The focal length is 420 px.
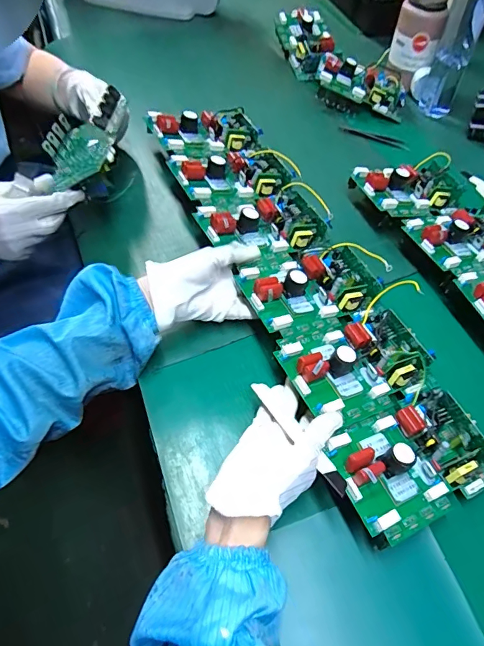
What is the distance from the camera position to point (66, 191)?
21.32 inches

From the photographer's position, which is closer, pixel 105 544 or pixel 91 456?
pixel 105 544

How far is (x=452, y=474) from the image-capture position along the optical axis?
1.227 ft

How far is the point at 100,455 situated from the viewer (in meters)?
1.124

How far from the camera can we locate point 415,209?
0.620 metres

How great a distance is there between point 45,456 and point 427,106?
1207mm

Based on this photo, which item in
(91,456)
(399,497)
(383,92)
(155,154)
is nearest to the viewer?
(399,497)

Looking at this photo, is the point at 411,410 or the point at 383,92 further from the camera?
the point at 383,92

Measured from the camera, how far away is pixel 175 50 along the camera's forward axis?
3.375ft

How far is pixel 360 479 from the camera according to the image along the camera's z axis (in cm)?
35.2

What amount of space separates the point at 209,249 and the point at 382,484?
1.002ft

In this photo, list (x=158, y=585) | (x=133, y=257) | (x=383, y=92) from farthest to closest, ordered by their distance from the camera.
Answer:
1. (x=383, y=92)
2. (x=133, y=257)
3. (x=158, y=585)

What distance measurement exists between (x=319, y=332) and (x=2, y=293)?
478 millimetres

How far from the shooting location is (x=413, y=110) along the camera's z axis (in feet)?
2.804

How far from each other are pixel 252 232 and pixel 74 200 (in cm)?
21.8

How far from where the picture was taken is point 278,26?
96.7cm

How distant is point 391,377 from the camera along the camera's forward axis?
44.0 centimetres

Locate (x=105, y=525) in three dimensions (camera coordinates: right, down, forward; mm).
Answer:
(-334, 505, 1034)

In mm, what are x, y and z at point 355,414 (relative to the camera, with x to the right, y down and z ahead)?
(114, 93, 407)

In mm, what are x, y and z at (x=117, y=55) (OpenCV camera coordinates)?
(-264, -575, 1007)

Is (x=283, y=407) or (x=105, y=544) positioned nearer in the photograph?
(x=283, y=407)

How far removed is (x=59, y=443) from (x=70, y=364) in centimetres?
84.0

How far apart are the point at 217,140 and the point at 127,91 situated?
0.406 meters
